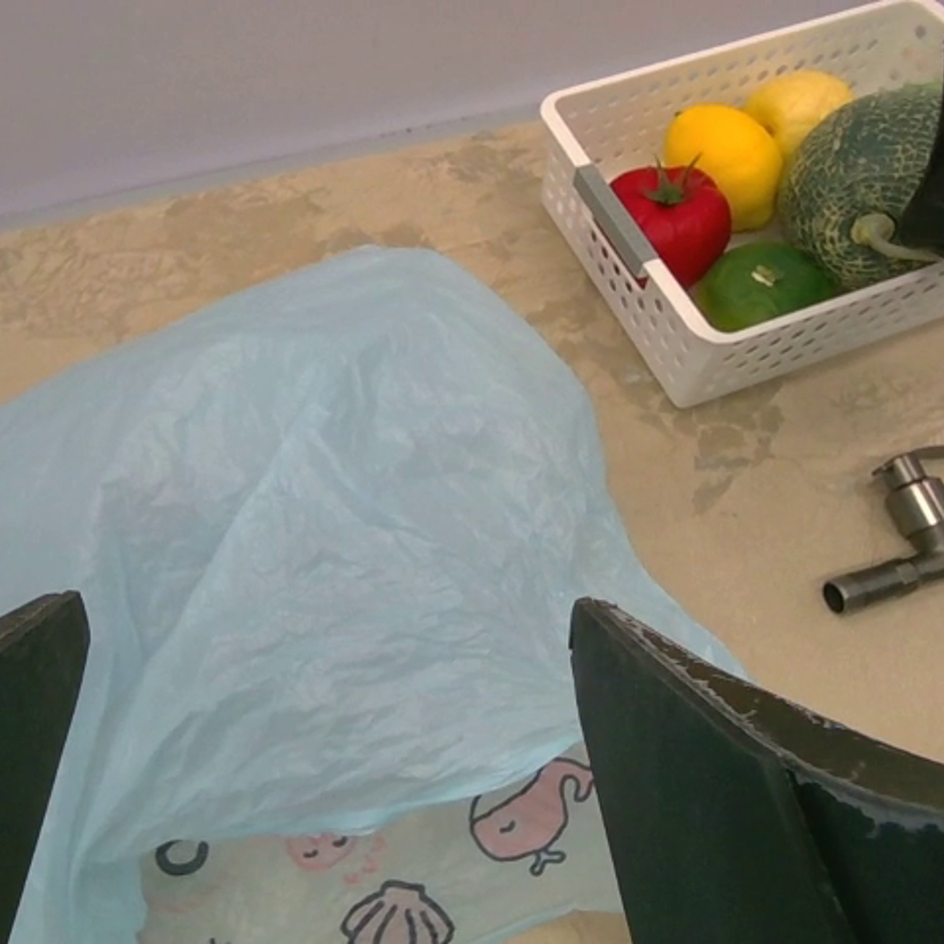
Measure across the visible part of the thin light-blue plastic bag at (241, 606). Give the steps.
Real size ≈ 20.0 cm
Edge pixels: (116, 348), (352, 833)
Size in pixels = sqrt((352 - 116)^2 + (833 - 348)^2) = 539 px
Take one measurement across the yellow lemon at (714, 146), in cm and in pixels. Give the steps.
Real size ≈ 8.3 cm
Edge pixels: (681, 115), (774, 202)
Size in pixels = sqrt((774 - 681)^2 + (202 - 115)^2) = 127 px
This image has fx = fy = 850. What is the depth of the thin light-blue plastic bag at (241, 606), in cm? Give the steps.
Distance = focal length * real size / size in pixels = 850 * 20.0 / 539 = 31.5 cm
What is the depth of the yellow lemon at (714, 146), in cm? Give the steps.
Distance = focal length * real size / size in pixels = 850 * 8.3 / 127 = 55.6 cm
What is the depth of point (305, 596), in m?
0.276
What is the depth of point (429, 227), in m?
0.592
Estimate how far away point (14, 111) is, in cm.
56.2
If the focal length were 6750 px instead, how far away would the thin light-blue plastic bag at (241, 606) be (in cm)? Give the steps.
Distance = focal length * real size / size in pixels = 6750 * 20.0 / 539 = 250.5 cm
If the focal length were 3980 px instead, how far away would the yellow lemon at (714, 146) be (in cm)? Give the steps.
Distance = focal length * real size / size in pixels = 3980 * 8.3 / 127 = 260.1 cm
